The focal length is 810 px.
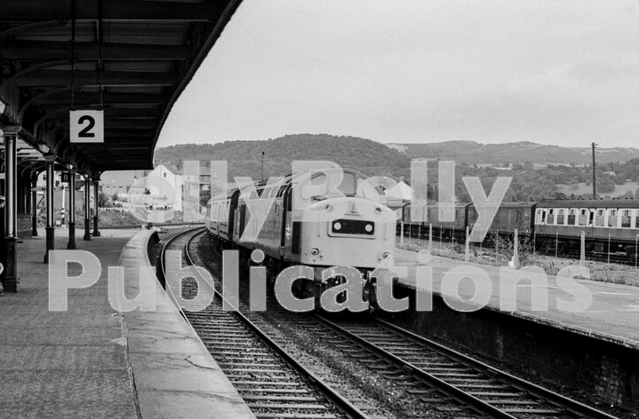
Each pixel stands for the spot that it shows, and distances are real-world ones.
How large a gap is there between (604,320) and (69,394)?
864 cm

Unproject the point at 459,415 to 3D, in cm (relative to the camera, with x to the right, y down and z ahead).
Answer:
(151, 223, 875)

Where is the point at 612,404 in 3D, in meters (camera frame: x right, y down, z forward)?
(3.54, 2.36, 9.83)

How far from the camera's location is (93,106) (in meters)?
18.9

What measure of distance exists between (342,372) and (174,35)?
22.1ft

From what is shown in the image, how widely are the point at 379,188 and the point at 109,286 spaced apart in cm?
600

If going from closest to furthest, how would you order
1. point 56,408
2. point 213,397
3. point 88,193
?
point 56,408 < point 213,397 < point 88,193

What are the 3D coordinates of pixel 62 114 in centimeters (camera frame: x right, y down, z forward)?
(-640, -238, 2018)

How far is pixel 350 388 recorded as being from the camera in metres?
10.00

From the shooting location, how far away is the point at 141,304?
14.4 m

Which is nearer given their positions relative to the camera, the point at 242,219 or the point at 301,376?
the point at 301,376

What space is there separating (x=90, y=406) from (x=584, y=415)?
17.2 feet

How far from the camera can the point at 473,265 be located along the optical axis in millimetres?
25129

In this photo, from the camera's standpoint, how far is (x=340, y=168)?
15.8 metres

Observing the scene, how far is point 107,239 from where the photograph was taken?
39.0 m

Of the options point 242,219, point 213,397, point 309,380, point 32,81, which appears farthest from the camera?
point 242,219

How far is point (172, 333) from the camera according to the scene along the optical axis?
1162 cm

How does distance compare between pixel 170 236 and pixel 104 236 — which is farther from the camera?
pixel 170 236

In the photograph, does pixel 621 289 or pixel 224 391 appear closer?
pixel 224 391

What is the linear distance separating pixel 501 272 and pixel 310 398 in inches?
536

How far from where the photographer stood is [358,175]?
16.0 m

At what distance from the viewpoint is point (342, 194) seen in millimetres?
15576

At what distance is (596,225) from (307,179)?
22.5 metres
